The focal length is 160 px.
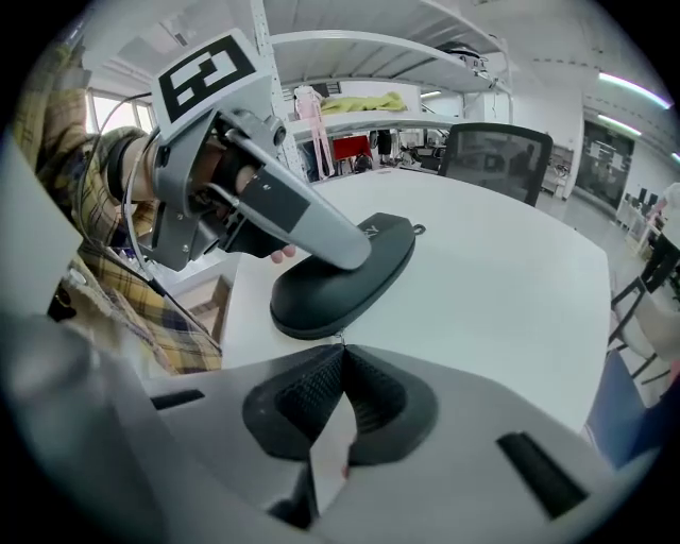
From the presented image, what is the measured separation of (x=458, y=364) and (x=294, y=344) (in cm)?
13.4

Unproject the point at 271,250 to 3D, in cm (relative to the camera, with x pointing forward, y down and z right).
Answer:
(16.6, -1.8, -8.0)

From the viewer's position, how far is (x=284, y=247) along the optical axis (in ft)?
0.542

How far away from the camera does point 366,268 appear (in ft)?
0.375

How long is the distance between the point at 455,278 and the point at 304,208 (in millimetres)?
165

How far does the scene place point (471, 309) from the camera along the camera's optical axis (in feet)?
0.403

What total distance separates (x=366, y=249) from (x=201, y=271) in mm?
1671

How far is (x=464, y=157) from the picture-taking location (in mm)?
553

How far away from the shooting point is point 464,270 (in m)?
0.158

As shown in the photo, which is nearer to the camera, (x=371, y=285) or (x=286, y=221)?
(x=286, y=221)

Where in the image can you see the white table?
(510, 286)

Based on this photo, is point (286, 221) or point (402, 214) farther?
point (402, 214)

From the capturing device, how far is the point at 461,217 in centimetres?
24.4

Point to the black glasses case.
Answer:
(342, 284)

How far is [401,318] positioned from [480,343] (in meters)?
0.072

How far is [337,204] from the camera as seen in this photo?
0.384 meters

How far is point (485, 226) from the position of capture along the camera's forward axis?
21.1 centimetres

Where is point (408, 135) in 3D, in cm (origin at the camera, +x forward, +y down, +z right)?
(312.6, -320.8, 156.8)

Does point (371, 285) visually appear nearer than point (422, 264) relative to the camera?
Yes
